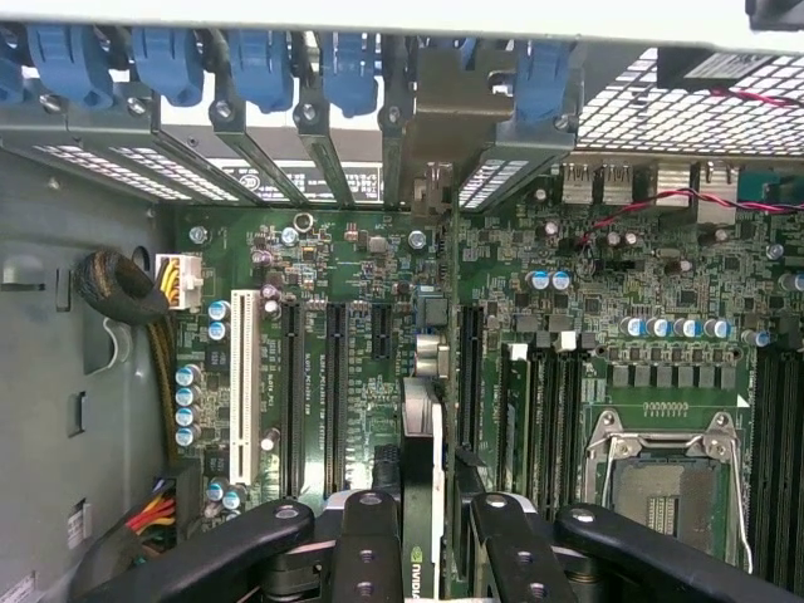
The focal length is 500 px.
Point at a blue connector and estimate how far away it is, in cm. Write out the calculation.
Position in the image: (168, 63)
Edge pixels: (137, 67), (202, 67)
Span in the image = 202 - 137 = 65 px
Physical span: about 1.3 cm
Distance = focal length * physical span / span in the image = 500 * 1.3 / 65 = 10.0 cm
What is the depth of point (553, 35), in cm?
7.9
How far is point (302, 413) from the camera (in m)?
0.229
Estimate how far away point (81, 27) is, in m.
0.102
